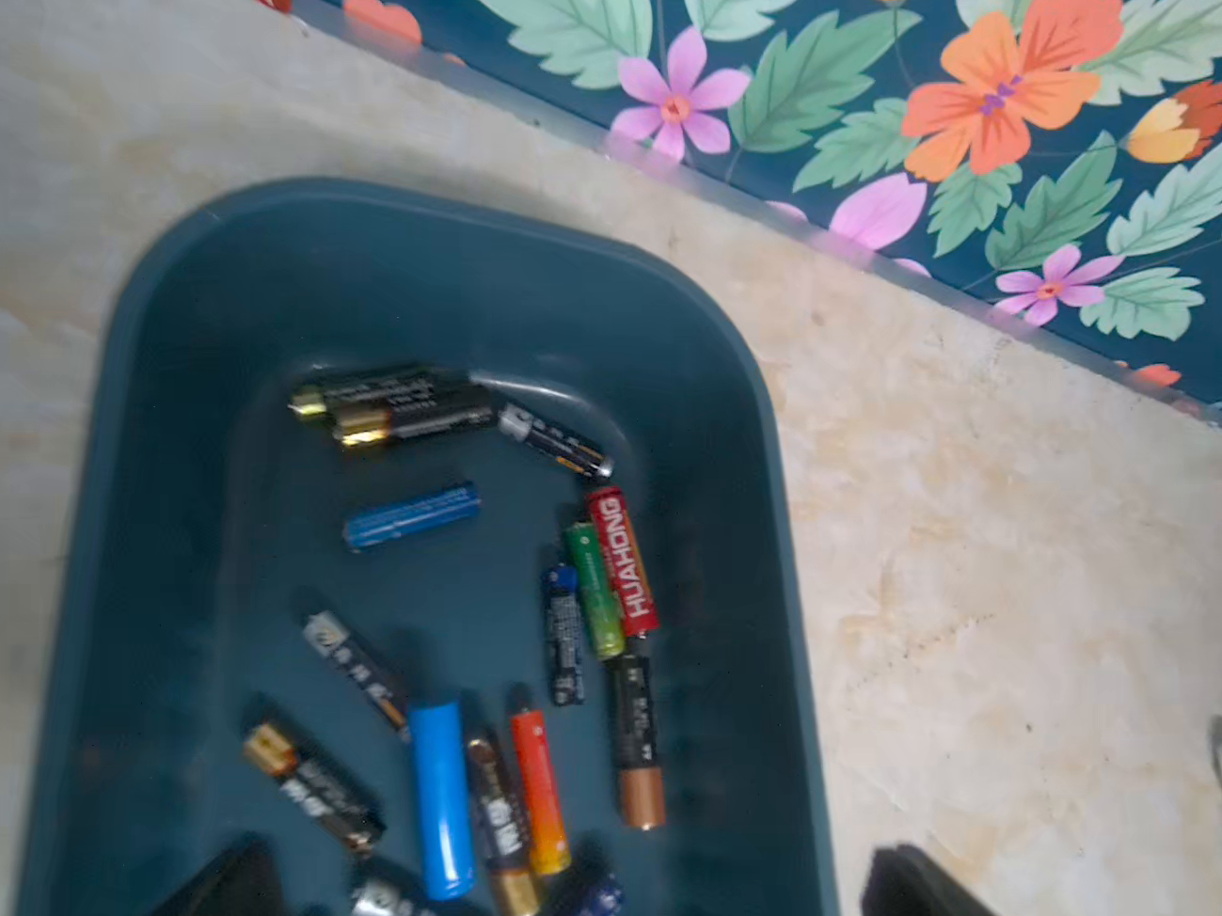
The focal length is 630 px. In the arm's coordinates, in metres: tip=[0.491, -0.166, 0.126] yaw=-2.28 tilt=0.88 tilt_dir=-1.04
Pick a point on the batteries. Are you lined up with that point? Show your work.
Batteries: at (441, 796)
Going straight down, the gripper lands at: (467, 819)
Gap right in the image ≈ -0.008 m
Gap up in the image ≈ 0.006 m
Image right, in the arm's axes = (cos(yaw), sin(yaw)) = (cos(-2.28), sin(-2.28)) = (-0.651, -0.759)
Image up, in the arm's axes = (-sin(yaw), cos(yaw)) = (0.759, -0.651)
Move = gap right × image right + gap up × image up = -0.008 × (-0.651, -0.759) + 0.006 × (0.759, -0.651) = (0.010, 0.002) m
Target = tip + move = (0.491, -0.166) + (0.010, 0.002) = (0.501, -0.164) m
Distance to move = √(0.010² + 0.002²) = 0.010 m
Lined up (within 0.02 m)? 0.010 < 0.02, so yes
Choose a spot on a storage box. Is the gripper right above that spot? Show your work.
Storage box: at (150, 461)
Going straight down, the gripper lands at: (467, 819)
Gap right in the image ≈ -0.086 m
Gap up in the image ≈ 0.077 m
Image right, in the arm's axes = (cos(yaw), sin(yaw)) = (cos(-2.28), sin(-2.28)) = (-0.651, -0.759)
Image up, in the arm's axes = (-sin(yaw), cos(yaw)) = (0.759, -0.651)
Move = gap right × image right + gap up × image up = -0.086 × (-0.651, -0.759) + 0.077 × (0.759, -0.651) = (0.114, 0.015) m
Target = tip + move = (0.491, -0.166) + (0.114, 0.015) = (0.605, -0.151) m
Distance to move = √(0.114² + 0.015²) = 0.115 m
Lined up (within 0.02 m)? 0.115 ≥ 0.02, so no
